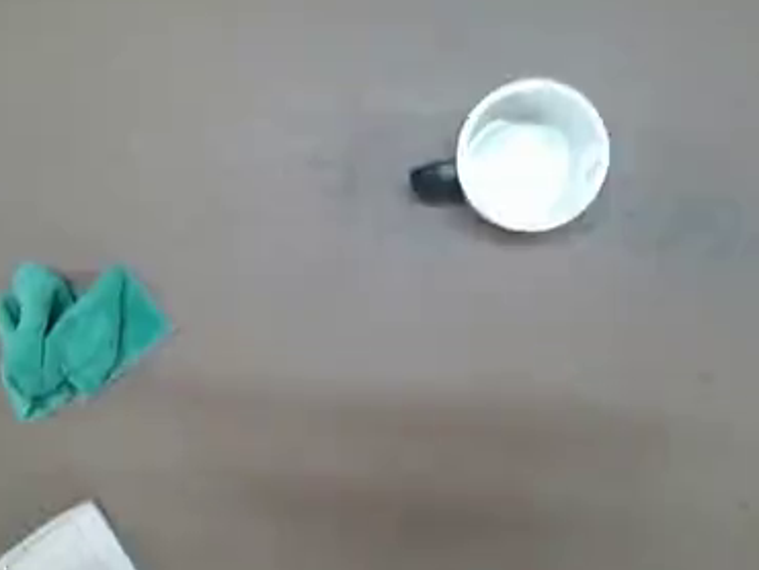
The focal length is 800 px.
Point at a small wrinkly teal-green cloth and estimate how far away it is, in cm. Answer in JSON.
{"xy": [68, 341], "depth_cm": 61.2}
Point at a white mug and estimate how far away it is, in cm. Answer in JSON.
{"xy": [530, 167], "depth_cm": 57.5}
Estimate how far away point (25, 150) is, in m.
0.631
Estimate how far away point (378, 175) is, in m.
0.603
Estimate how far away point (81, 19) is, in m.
0.612
